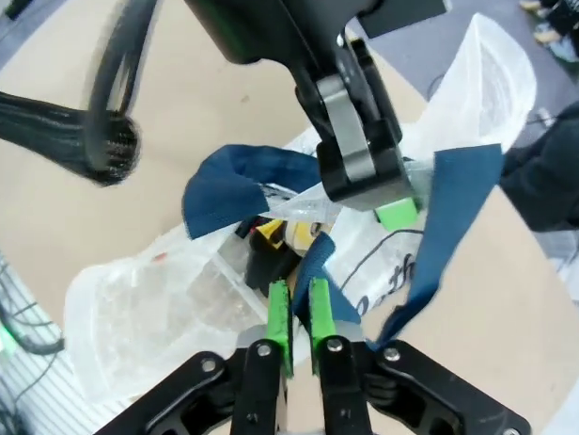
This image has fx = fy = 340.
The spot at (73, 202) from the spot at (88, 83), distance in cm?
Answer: 17.3 cm
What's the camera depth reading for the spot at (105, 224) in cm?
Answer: 40.0 cm
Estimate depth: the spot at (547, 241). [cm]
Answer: 144.8 cm
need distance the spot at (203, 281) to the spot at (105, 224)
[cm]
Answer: 15.0 cm
